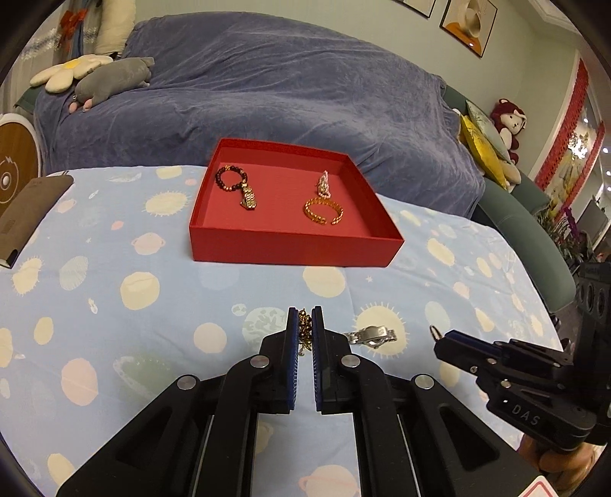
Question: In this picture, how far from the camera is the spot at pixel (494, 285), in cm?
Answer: Approx. 36 cm.

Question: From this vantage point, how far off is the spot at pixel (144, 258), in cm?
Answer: Approx. 21 cm.

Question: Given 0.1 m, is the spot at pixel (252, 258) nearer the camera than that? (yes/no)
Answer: No.

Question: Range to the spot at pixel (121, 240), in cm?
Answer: Approx. 22 cm.

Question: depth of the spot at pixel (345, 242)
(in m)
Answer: Approx. 0.25 m.

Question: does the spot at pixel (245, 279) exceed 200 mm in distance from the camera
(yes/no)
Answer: Yes.

